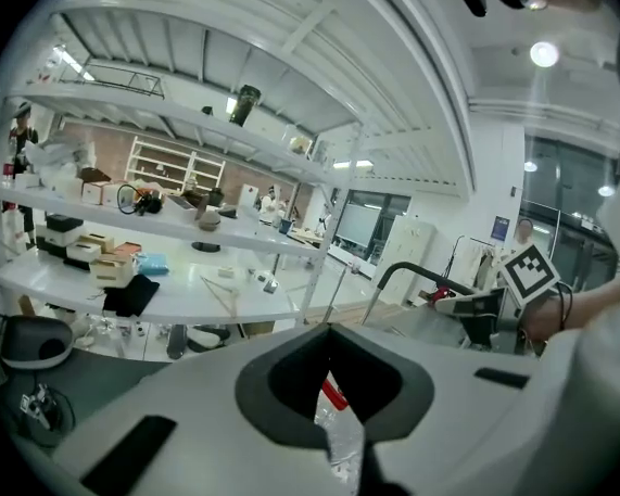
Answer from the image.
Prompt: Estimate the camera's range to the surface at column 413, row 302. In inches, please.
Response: About 126.2 in.

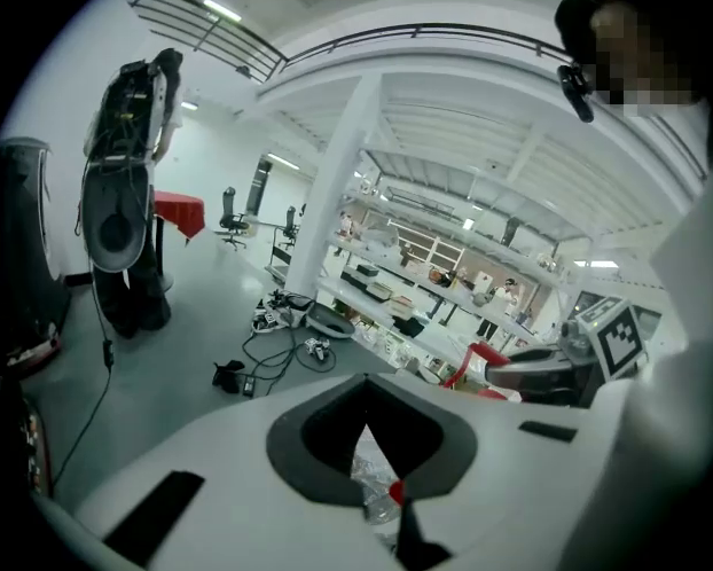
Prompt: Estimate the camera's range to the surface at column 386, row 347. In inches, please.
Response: About 67.2 in.

